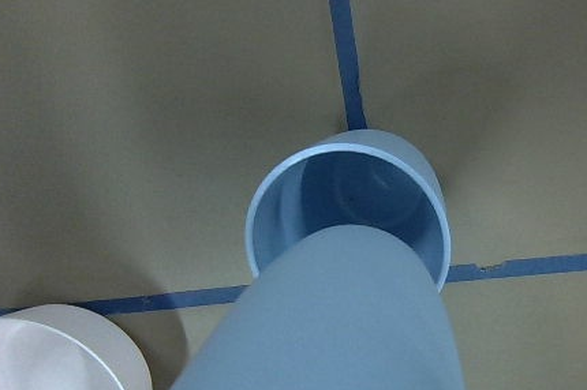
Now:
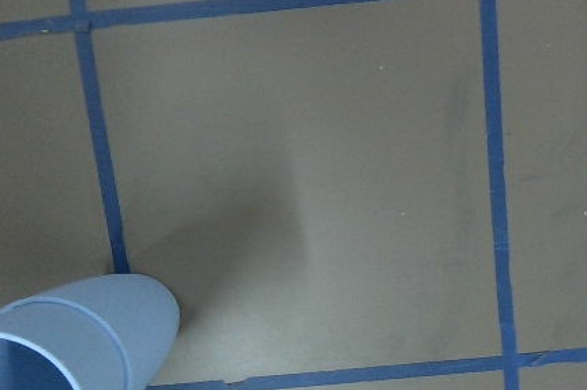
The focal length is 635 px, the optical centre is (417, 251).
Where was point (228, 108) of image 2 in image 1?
out of view
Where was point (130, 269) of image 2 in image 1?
[368, 125]
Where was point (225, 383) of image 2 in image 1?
[479, 268]
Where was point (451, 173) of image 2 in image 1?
out of view
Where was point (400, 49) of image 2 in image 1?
out of view
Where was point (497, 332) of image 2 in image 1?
out of view
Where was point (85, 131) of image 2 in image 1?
out of view
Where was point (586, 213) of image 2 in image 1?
out of view
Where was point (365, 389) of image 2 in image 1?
out of view
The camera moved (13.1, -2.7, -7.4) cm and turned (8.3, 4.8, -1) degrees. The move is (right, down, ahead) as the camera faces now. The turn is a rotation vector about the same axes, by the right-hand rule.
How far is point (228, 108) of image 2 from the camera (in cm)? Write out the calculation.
In image 1: out of view, so can't triangulate
Depth by eye: about 38.6 cm
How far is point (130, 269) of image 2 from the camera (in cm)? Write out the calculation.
In image 1: (368, 125)
Lens distortion: small
Without the rotation = (368, 125) rotated by (-8.3, -4.8, 1) degrees = (317, 217)
Parallax in x = 317 - 130 = 187 px
Pixels from centre = 317 - 417 = -100 px
Depth = (focal length * move right - pixels from centre * move ahead) / parallax = (635 * 13.1 - (-100) * (-7.4)) / 187 = (8318.5 - 740) / 187 = 7578.5 / 187 = 40.5 cm
